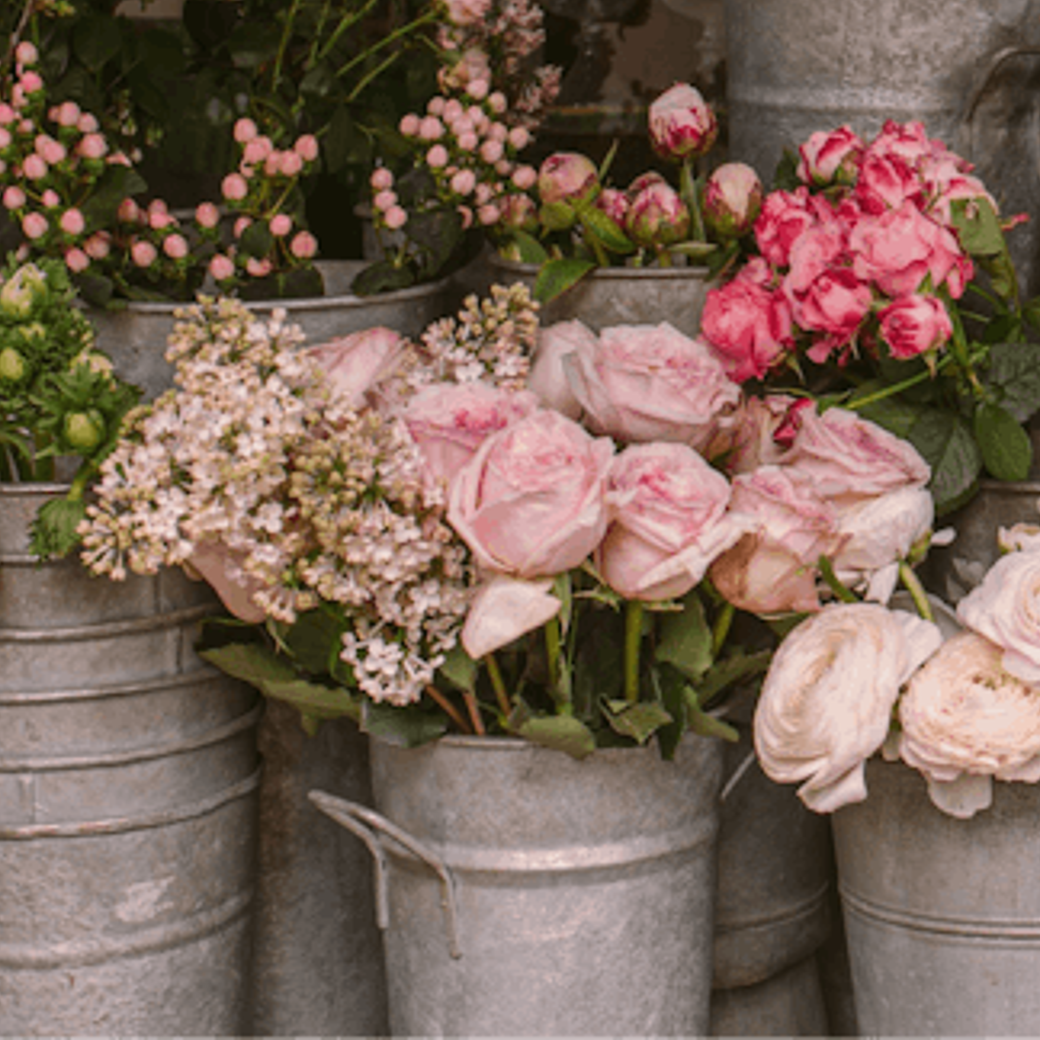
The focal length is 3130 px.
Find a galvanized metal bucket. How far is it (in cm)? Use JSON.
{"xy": [309, 312], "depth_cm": 176.9}
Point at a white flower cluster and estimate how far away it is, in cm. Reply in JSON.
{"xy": [284, 499], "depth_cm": 160.7}
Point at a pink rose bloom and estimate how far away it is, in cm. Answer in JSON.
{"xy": [528, 521], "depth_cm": 152.8}
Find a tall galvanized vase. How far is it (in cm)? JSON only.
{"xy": [906, 56], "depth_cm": 181.1}
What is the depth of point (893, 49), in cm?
181.1
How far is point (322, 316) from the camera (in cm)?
177.1
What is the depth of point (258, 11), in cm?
184.7
